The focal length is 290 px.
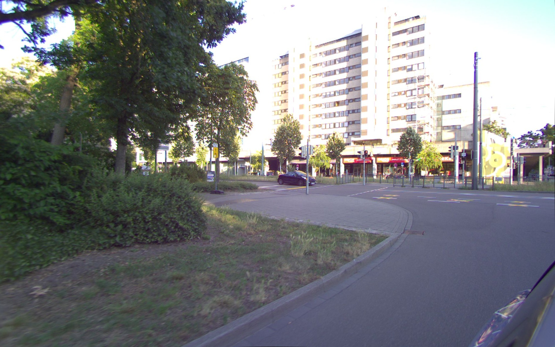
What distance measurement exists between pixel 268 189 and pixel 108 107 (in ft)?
43.1

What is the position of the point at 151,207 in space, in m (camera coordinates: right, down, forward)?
(-2.19, 0.64, 5.16)

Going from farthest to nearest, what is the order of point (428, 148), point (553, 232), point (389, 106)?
point (389, 106) → point (428, 148) → point (553, 232)

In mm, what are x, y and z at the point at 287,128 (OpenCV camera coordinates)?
(1553, -4449, 31616)

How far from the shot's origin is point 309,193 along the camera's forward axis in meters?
18.5

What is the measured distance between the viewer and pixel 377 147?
185 feet

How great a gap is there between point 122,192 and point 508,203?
48.8 ft

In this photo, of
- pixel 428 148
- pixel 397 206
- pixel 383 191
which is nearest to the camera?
pixel 397 206

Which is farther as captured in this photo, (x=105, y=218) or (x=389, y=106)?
(x=389, y=106)

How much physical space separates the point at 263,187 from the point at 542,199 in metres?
17.2

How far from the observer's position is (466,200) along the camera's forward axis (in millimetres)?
13874

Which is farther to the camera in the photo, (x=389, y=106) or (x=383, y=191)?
(x=389, y=106)

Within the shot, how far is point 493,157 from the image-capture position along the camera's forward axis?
1802 inches

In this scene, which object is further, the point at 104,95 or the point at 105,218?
the point at 104,95

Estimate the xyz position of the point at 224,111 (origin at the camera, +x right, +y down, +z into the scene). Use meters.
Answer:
(-3.36, -3.86, 19.64)

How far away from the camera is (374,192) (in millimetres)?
18960

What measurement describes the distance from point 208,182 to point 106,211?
601 inches

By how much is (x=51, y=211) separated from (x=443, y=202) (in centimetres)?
1437

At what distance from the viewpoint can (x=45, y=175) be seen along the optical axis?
5.17 meters

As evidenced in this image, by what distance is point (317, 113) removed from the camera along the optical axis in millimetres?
79507

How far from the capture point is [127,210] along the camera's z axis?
5.11 metres

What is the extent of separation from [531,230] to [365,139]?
63364 mm

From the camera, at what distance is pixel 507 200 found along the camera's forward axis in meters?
13.3
